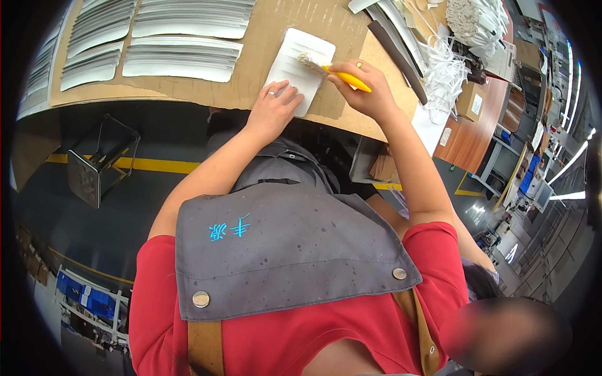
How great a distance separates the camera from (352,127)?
0.43m

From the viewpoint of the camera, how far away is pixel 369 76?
22.8cm

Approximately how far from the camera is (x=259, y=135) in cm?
32.3

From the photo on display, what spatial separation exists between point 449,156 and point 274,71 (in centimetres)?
71.9

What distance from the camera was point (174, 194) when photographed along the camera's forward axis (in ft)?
0.78

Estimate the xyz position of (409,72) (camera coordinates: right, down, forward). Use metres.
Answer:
(0.268, -0.282, 0.387)

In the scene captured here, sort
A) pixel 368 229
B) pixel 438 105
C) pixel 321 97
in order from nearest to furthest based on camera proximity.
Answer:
pixel 368 229
pixel 321 97
pixel 438 105

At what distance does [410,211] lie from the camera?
0.30 m

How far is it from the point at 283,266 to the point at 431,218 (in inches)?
9.92

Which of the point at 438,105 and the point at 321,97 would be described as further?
the point at 438,105

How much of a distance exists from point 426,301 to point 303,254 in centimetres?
14.1

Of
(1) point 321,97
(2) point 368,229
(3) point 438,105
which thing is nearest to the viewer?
(2) point 368,229

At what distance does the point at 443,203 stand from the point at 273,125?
32.2cm

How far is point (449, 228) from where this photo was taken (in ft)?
0.71

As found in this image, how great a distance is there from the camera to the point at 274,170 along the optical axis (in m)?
0.36

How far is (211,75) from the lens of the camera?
294mm

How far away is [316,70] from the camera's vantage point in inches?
13.44

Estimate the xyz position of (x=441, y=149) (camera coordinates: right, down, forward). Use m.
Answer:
(0.503, -0.120, 0.584)

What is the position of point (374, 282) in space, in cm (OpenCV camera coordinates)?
(5.6, 8.3, 13.7)

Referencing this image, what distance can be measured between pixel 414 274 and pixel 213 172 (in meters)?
0.30

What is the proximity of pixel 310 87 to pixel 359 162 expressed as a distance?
1.458ft
